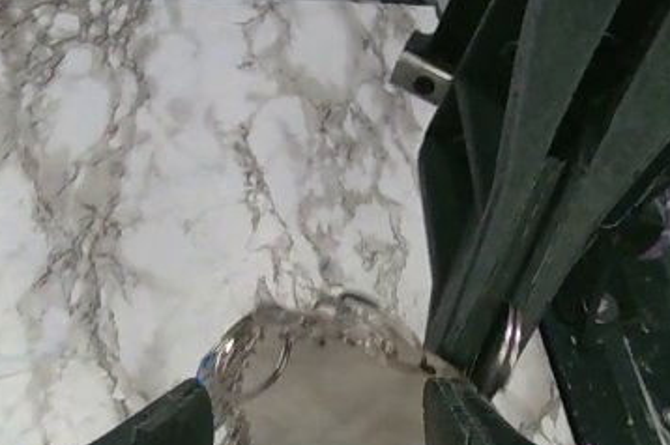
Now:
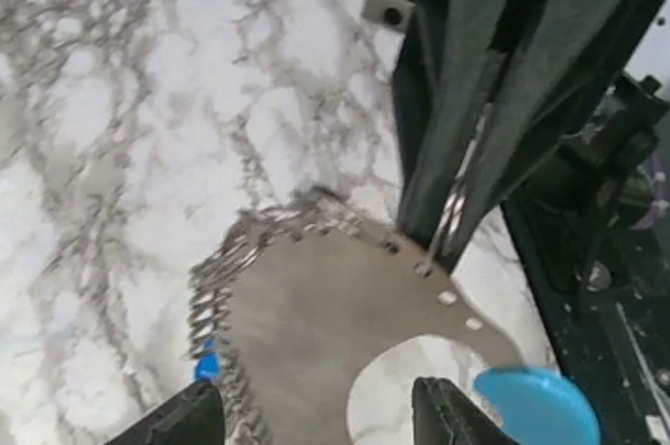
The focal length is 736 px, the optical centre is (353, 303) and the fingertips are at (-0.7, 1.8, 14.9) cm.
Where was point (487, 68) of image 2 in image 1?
[544, 177]
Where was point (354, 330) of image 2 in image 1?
[377, 429]
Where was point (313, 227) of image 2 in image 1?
[341, 336]
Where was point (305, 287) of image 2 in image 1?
[328, 386]
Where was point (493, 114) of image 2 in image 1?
[548, 229]
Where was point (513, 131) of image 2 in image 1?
[570, 250]
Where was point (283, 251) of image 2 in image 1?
[306, 353]
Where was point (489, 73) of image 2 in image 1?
[546, 183]
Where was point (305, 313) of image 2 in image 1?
[326, 408]
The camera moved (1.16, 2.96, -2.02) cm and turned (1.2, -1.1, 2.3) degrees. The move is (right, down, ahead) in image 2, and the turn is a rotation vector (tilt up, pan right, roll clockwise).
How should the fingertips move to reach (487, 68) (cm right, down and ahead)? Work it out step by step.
In image 1: (544, 177)
Lens distortion: small
Without the rotation = (544, 177) rotated by (-1.2, 1.1, -2.3) degrees = (554, 184)
Parallax in y = 184 - 68 = 116 px
Pixels from centre = 184 - 303 = -119 px
Depth = (focal length * move down - pixels from centre * move ahead) / parallax = (736 * 2.96 - (-119) * (-2.02)) / 116 = (2178.56 - 240.38) / 116 = 1938.18 / 116 = 16.7 cm
Right of the camera = (x - centre x) * depth / focal length = (487 - 353) * 16.7 / 736 = 3.0 cm
Down from the camera = (y - centre y) * depth / focal length = (68 - 303) * 16.7 / 736 = -5.3 cm
Offset = (right, down, depth) - fingertips = (3.0, -5.3, 16.7) - (-0.7, 1.8, 14.9) = (3.7, -7.1, 1.8) cm
If I closed now, would that point be between the fingertips? no
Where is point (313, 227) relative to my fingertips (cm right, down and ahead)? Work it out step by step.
In image 1: (341, 336)
Lens distortion: small
Without the rotation = (341, 336) rotated by (-1.2, 1.1, -2.3) degrees = (357, 352)
Parallax in y = 352 - 227 = 125 px
Pixels from centre = 352 - 303 = 49 px
Depth = (focal length * move down - pixels from centre * move ahead) / parallax = (736 * 2.96 - 49 * (-2.02)) / 125 = (2178.56 - (-98.98)) / 125 = 2277.54 / 125 = 18.2 cm
Right of the camera = (x - centre x) * depth / focal length = (313 - 353) * 18.2 / 736 = -1.0 cm
Down from the camera = (y - centre y) * depth / focal length = (227 - 303) * 18.2 / 736 = -1.9 cm
Offset = (right, down, depth) - fingertips = (-1.0, -1.9, 18.2) - (-0.7, 1.8, 14.9) = (-0.3, -3.7, 3.3) cm
If I closed now, would that point be between the fingertips? no
